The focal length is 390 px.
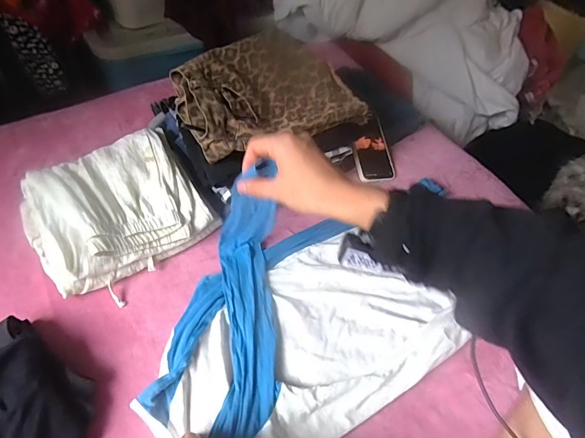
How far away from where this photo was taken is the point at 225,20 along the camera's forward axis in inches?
41.68

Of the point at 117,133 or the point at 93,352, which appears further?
the point at 117,133

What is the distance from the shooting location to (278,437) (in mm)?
515

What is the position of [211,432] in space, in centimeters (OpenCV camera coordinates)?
(-10.7, 28.0, 50.6)

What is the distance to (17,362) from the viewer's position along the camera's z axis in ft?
1.494

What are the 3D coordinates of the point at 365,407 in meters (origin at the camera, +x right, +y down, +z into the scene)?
(0.100, 0.261, 0.557)

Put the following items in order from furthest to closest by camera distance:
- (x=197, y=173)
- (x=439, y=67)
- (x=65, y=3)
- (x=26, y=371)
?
(x=439, y=67) → (x=65, y=3) → (x=197, y=173) → (x=26, y=371)

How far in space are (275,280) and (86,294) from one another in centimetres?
29.9

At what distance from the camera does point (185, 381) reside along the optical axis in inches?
21.18

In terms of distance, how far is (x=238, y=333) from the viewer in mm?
582

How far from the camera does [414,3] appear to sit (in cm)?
124.3

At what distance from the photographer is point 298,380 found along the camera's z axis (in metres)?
0.567

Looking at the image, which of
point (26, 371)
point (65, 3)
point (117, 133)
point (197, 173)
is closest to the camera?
point (26, 371)

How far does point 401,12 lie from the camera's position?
49.33 inches

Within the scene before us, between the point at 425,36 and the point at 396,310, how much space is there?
0.977m

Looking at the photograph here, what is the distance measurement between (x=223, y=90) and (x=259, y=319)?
37.2 cm

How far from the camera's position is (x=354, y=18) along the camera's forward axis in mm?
1232

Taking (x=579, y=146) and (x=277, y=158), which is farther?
(x=579, y=146)

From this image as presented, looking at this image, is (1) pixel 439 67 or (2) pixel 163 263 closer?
(2) pixel 163 263

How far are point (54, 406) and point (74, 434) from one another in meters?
0.043

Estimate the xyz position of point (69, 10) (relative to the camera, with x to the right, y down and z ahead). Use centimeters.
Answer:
(-60.3, -56.4, 100.8)

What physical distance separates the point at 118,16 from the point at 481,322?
3.886 feet

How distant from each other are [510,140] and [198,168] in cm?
136.9
